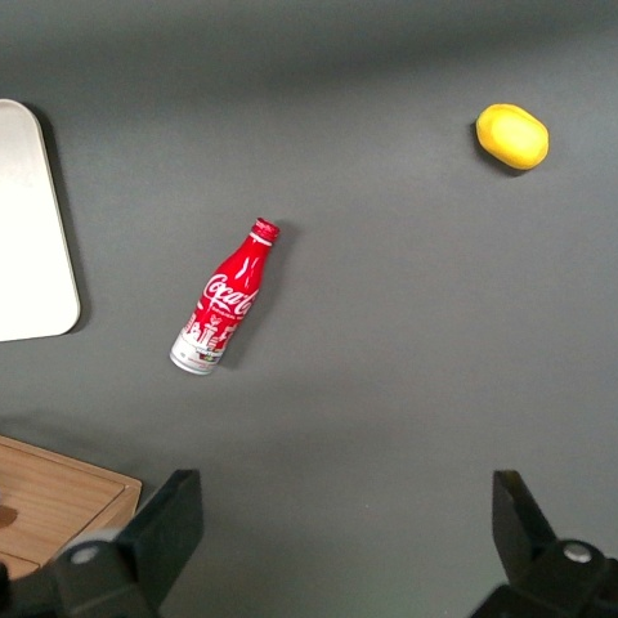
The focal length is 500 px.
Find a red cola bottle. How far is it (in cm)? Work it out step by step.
Position in the image: (231, 290)
Endpoints: (184, 370), (270, 223)
Size in the image = √((270 - 184)² + (370 - 223)²) = 170 px
Actual size ≈ 19.2 cm
Depth = focal length · actual size / size in the image = 500 · 19.2 / 170 = 56.5 cm
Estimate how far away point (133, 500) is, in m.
0.610
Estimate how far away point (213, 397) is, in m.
0.606
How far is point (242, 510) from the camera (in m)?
0.634
